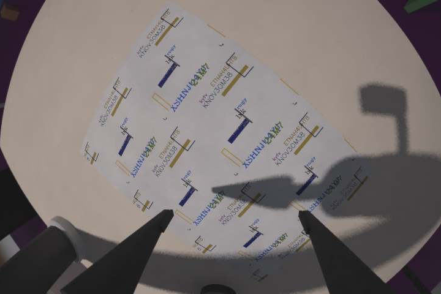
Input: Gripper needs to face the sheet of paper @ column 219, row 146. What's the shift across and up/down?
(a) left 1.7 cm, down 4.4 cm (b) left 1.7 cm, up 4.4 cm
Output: (b)
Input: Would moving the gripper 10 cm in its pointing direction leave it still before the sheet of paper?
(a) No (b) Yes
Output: (a)
